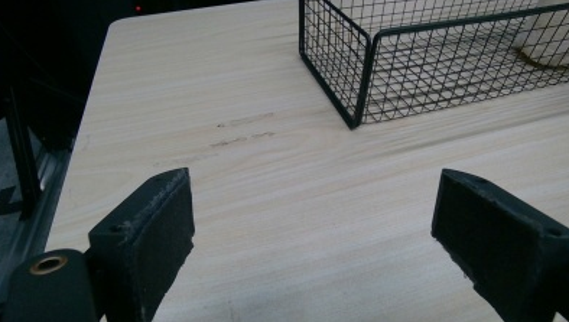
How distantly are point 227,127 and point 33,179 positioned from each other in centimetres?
113.6

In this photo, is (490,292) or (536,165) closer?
(490,292)

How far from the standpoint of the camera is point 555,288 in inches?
2.53

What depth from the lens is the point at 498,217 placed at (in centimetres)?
7.3

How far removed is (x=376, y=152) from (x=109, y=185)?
0.680ft

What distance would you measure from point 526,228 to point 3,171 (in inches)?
62.60

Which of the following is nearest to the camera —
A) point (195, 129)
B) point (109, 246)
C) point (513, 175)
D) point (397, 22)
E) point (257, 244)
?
point (109, 246)

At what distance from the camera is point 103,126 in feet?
0.95

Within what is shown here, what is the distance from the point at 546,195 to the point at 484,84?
141 millimetres

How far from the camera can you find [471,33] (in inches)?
15.29

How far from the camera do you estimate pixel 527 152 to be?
0.24 meters

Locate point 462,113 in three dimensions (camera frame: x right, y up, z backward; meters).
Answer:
(0.159, 0.042, -0.277)

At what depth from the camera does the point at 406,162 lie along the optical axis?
239mm

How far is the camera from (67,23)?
3.645 ft

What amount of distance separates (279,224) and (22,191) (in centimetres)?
122.6

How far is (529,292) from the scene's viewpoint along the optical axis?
6.6 centimetres

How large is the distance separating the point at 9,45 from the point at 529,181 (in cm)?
139.3

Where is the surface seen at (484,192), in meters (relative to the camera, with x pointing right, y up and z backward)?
(0.051, -0.008, -0.079)

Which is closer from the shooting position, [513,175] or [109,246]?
[109,246]

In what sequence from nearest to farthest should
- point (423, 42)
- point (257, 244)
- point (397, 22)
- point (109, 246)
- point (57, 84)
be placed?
point (109, 246) → point (257, 244) → point (423, 42) → point (397, 22) → point (57, 84)

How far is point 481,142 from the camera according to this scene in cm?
25.0

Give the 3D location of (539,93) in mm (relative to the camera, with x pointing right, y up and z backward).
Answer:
(241, 64, -294)

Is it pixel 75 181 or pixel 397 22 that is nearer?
pixel 75 181
